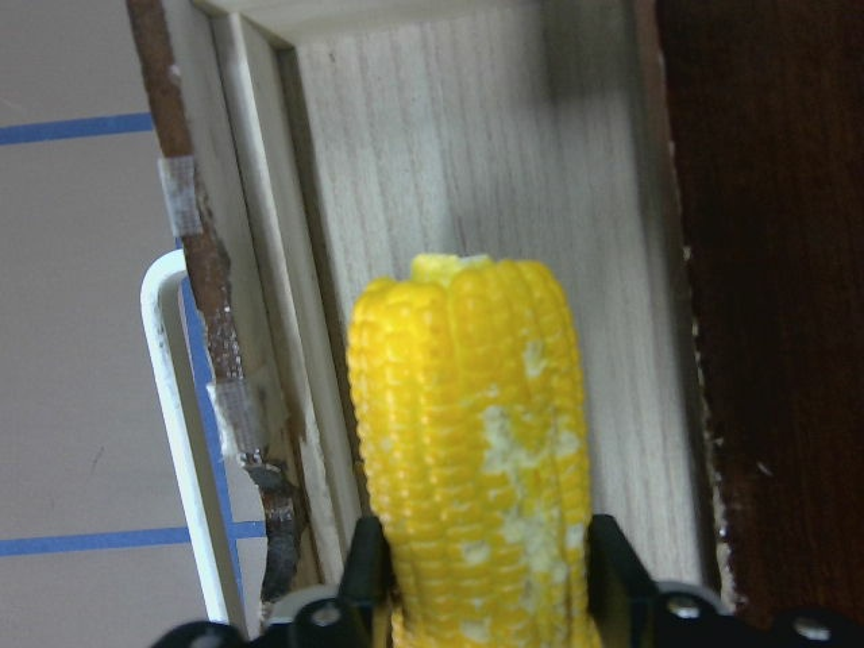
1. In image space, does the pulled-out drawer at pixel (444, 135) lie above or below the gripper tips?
above
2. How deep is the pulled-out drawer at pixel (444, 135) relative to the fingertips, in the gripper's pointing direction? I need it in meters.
0.086 meters
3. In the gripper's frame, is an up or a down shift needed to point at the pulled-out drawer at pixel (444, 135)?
up
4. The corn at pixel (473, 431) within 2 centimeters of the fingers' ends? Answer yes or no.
no
